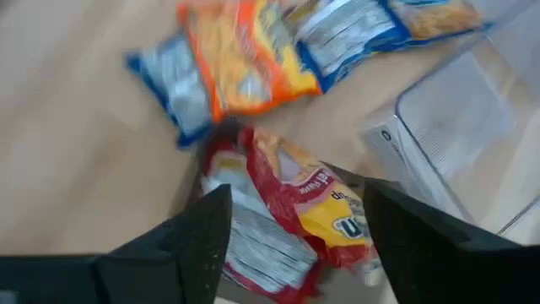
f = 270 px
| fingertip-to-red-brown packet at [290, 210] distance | 10 cm |
